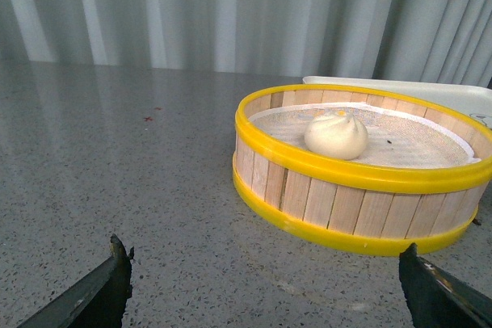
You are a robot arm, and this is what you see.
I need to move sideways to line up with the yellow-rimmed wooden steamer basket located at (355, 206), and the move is 3 in to the right.
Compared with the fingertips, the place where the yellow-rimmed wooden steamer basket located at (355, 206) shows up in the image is higher.
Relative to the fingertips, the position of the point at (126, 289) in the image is lower.
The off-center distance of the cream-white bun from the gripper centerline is 3 in to the right.
